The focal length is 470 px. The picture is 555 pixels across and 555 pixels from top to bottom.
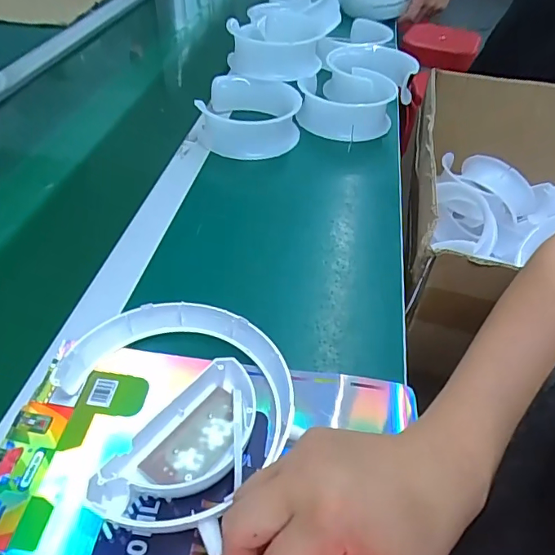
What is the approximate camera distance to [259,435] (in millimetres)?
341

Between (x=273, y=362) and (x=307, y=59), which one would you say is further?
(x=307, y=59)

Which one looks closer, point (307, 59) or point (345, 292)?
point (345, 292)

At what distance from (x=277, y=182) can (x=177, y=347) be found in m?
0.288

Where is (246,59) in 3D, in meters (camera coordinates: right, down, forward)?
(-0.050, -0.345, 0.752)

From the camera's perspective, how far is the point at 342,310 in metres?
0.433

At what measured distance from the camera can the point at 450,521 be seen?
227 millimetres

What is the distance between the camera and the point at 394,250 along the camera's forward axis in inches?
19.84

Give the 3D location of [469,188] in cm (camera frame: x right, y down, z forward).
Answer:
(31.0, -14.3, 76.3)

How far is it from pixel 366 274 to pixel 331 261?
3.7cm

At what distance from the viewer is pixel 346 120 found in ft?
2.122

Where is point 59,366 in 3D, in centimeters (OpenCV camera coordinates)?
(-15.9, 6.5, 34.6)

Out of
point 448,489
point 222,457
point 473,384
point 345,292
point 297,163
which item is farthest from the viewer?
point 297,163

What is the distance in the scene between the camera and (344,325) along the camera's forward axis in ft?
1.382

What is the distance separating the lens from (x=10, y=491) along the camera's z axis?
0.991 ft

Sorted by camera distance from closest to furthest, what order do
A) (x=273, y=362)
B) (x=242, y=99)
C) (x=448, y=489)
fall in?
(x=448, y=489)
(x=273, y=362)
(x=242, y=99)

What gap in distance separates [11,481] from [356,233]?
37.8cm

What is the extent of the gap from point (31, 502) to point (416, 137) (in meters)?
0.658

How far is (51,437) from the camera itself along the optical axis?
0.332 metres

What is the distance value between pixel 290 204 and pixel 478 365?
0.325 meters

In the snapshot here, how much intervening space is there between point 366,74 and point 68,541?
68.7 cm

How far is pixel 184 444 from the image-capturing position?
0.327 metres

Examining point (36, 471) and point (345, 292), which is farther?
point (345, 292)
